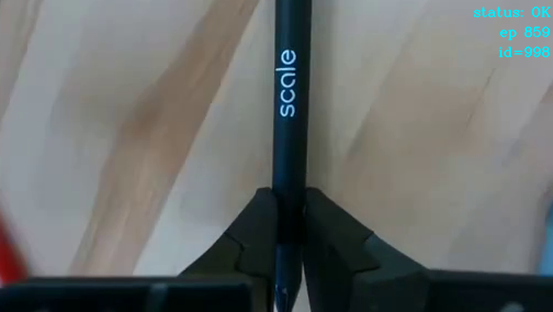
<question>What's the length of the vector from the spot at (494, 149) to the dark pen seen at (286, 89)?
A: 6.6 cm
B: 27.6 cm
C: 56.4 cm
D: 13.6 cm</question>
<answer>A: 6.6 cm</answer>
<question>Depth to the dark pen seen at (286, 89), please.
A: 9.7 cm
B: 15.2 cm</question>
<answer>A: 9.7 cm</answer>
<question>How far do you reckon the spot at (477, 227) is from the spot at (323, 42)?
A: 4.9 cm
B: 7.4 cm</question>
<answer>B: 7.4 cm</answer>
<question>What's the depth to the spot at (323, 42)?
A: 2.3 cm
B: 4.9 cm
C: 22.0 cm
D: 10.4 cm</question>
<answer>D: 10.4 cm</answer>
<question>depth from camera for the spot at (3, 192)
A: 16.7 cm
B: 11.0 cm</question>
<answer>B: 11.0 cm</answer>
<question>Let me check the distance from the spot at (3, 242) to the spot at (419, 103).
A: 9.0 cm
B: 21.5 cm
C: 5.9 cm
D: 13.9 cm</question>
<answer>D: 13.9 cm</answer>
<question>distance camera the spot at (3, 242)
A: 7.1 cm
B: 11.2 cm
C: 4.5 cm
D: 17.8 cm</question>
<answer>B: 11.2 cm</answer>
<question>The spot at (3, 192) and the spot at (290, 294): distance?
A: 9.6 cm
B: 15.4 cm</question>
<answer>A: 9.6 cm</answer>
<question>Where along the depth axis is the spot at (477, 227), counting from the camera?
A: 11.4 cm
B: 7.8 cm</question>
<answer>A: 11.4 cm</answer>
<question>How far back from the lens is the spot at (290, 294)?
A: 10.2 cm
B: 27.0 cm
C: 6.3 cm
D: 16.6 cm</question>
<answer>A: 10.2 cm</answer>
